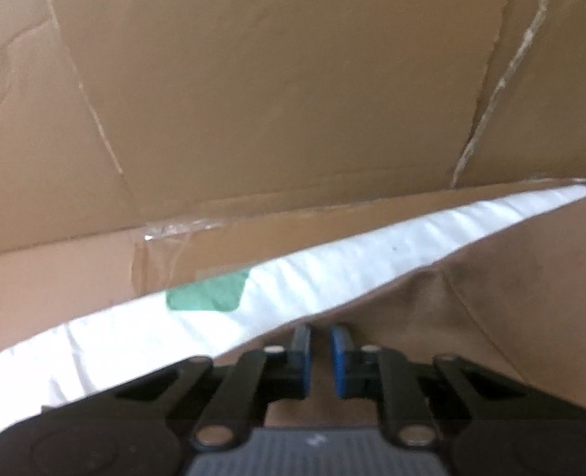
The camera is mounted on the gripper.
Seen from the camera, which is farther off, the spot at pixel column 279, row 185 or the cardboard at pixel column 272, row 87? The spot at pixel column 279, row 185.
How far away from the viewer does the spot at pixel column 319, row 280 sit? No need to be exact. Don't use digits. Seven inches.
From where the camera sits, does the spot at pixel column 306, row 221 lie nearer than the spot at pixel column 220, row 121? No.
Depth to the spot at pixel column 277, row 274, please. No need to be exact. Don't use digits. Seven inches.
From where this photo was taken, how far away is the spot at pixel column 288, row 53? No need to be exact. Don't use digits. Five inches.
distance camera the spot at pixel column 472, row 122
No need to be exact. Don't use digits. Seven inches.
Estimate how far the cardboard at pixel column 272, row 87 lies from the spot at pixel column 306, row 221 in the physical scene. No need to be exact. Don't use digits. Three inches.
